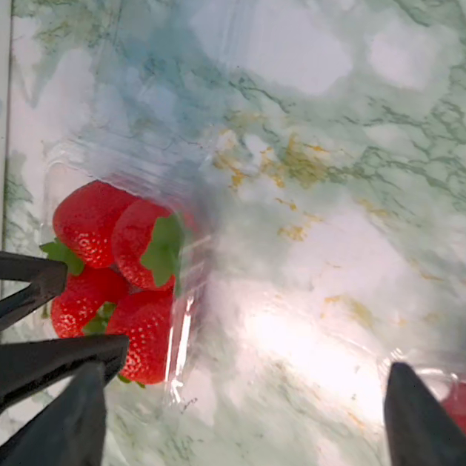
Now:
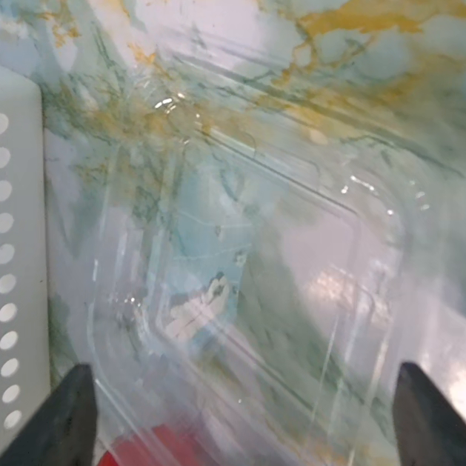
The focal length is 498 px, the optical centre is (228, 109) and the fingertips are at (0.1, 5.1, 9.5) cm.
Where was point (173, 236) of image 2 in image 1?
[118, 48]
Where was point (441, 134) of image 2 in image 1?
out of view
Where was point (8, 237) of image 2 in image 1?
out of view
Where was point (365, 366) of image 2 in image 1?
[234, 62]
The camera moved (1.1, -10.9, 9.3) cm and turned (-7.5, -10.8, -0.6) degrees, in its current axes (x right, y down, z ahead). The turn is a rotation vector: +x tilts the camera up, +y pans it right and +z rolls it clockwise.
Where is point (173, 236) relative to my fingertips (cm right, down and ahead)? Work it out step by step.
In image 1: (118, 48)
Lens distortion: small
Corrected for the turn = (118, 48) rotated by (7.5, 10.8, 0.6) degrees = (213, -18)
Shift in y = -18 - 236 = -254 px
Pixels from centre = -18 - 109 = -127 px
Depth = (focal length × move down - pixels from centre × move ahead) / shift = (498 × (-10.9) - (-127) × 9.3) / (-254) = (-5428.2 - (-1181.1)) / (-254) = -4247.1 / (-254) = 16.7 cm
Right of the camera ≈ -1.9 cm
Down from the camera ≈ 4.0 cm
From the fingertips = (right, down, depth) - fingertips = (-1.9, 4.0, 16.7) - (0.1, 5.1, 9.5) = (-2.0, -1.1, 7.2) cm
Between the fingers? no
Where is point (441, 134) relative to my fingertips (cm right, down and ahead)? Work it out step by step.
In image 1: out of view, so can't triangulate
Estimated depth ≈ 10.3 cm
Right of the camera = (x - centre x) × depth / focal length = (441 - 228) × 10.3 / 498 = 4.4 cm
Down from the camera = (y - centre y) × depth / focal length = (134 - 109) × 10.3 / 498 = 0.5 cm
From the fingertips = (right, down, depth) - fingertips = (4.4, 0.5, 10.3) - (0.1, 5.1, 9.5) = (4.3, -4.6, 0.8) cm
Between the fingers? no
